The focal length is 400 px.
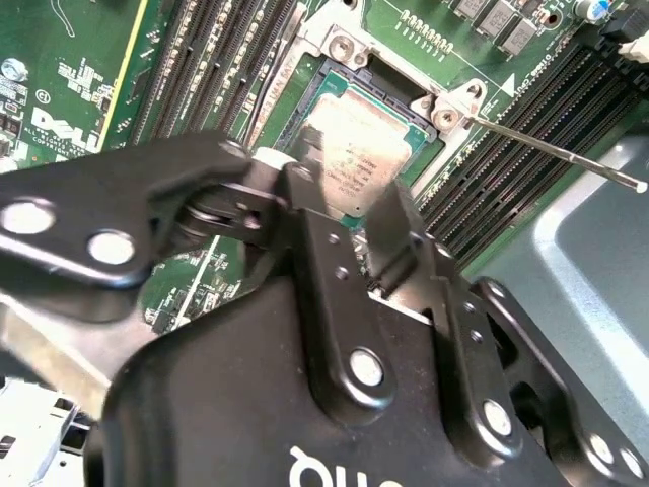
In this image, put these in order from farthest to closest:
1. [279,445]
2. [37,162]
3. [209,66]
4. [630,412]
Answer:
1. [37,162]
2. [209,66]
3. [630,412]
4. [279,445]

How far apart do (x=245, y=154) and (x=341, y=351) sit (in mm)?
67

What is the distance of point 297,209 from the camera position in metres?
0.098

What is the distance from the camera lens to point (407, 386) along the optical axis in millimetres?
76

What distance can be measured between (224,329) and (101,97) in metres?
0.131

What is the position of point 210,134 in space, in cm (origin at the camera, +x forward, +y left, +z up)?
(11.0, 3.1, 2.9)

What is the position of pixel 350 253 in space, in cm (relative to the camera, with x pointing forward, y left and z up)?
(9.3, -0.6, -0.3)

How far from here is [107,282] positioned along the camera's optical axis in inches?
2.40

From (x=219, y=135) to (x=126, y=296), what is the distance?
0.200ft

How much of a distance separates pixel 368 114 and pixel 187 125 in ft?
0.231

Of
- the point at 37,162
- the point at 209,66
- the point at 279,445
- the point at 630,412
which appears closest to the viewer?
the point at 279,445

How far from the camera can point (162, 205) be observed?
86 mm

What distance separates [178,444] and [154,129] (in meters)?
0.137

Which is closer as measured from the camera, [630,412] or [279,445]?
[279,445]

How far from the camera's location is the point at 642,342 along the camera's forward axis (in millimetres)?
127

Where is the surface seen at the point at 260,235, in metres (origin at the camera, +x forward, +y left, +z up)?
(0.110, 0.017, 0.002)

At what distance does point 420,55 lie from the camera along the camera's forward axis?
0.469ft

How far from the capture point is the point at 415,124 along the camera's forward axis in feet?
0.506

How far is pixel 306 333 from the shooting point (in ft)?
0.241

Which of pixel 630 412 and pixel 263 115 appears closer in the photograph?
pixel 630 412

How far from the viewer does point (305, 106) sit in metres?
0.152

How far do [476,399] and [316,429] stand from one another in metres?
0.031

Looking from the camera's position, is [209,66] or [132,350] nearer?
[132,350]
